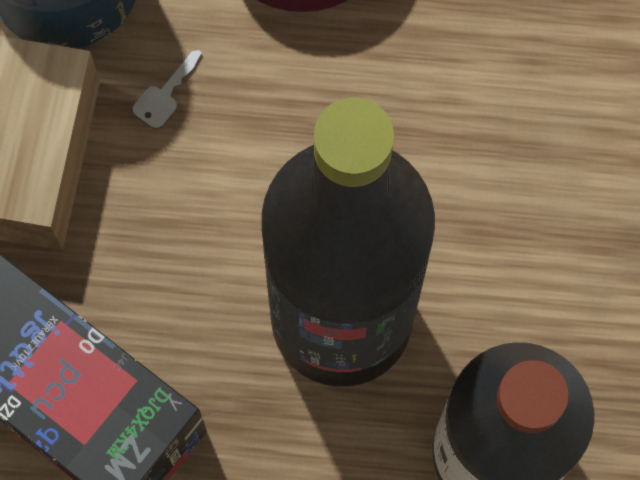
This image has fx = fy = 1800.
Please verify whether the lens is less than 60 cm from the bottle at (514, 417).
No
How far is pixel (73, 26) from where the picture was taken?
96.9 cm from the camera.
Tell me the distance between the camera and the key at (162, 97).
The camera is 99.4 cm from the key at (162, 97).
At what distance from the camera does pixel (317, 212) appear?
The camera is 73.6 cm from pixel (317, 212).
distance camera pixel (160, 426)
It's 87.9 cm away.
